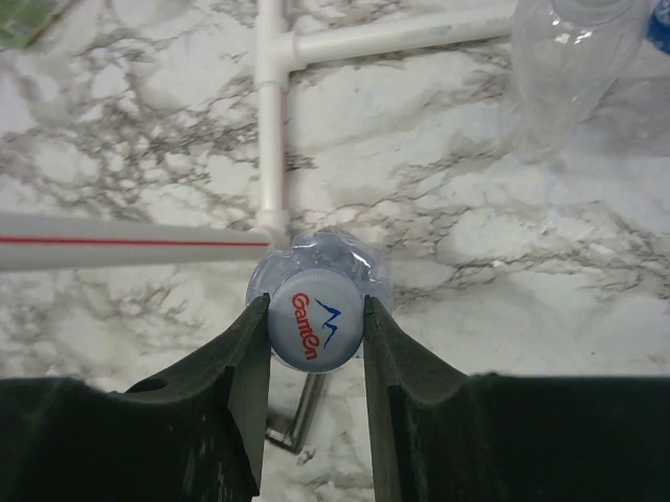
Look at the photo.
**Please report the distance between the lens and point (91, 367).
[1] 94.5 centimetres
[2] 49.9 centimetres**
2

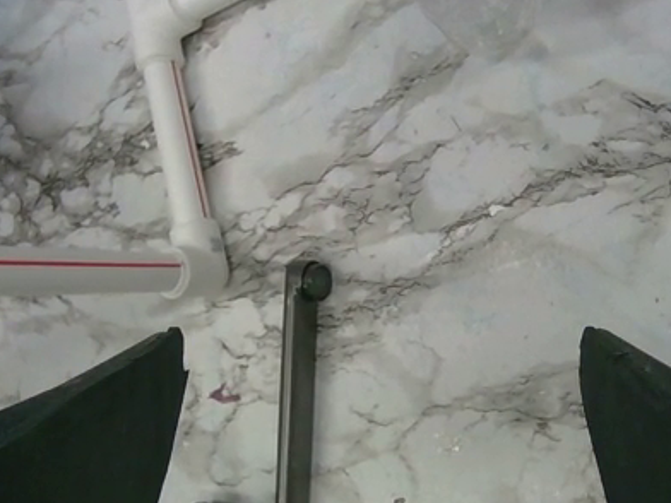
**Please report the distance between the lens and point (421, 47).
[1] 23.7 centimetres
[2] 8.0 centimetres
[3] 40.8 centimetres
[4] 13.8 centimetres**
3

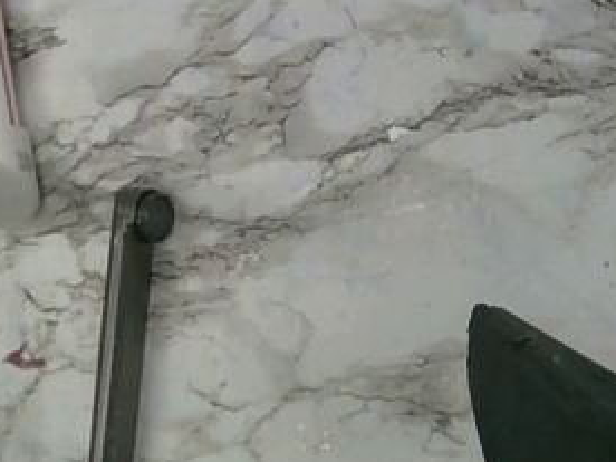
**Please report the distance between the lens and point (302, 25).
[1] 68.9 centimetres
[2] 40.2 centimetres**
2

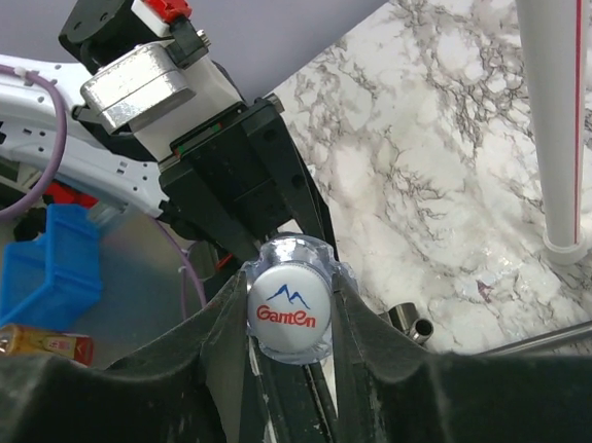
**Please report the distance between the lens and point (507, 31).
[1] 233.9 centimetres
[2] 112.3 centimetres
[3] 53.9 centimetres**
3

